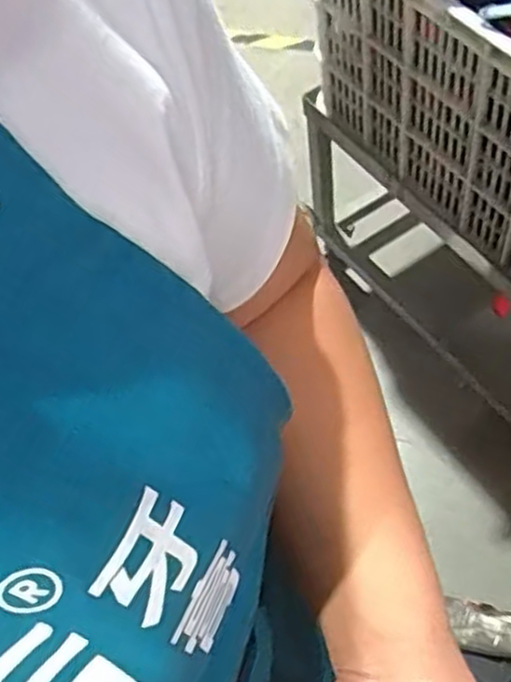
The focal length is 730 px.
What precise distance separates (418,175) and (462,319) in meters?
0.48

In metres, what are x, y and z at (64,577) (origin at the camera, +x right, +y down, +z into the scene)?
(-0.042, 0.053, 0.164)

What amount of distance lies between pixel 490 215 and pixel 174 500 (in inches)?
34.74

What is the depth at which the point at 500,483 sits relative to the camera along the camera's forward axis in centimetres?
121.5

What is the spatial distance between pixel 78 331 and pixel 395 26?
0.91 metres

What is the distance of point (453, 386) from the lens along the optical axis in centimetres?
127.2

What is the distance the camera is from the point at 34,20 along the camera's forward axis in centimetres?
15.4

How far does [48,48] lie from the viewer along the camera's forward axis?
155 mm

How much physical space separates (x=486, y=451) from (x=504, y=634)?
86.3cm

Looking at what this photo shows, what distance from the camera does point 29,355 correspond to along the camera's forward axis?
156 mm

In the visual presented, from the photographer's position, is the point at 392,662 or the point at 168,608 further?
the point at 392,662

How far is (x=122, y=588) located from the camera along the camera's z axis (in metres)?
0.17

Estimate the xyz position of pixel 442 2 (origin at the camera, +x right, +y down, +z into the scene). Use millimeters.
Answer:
(213, -374, 846)

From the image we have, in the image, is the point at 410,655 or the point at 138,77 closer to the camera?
the point at 138,77

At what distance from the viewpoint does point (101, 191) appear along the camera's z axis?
0.17 metres

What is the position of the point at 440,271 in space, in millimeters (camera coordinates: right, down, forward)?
(383, -140, 1490)

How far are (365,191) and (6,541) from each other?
126.6 centimetres

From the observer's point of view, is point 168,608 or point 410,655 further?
point 410,655

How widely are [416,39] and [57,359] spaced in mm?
888

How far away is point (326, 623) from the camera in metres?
0.30

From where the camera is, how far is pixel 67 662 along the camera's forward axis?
0.17m
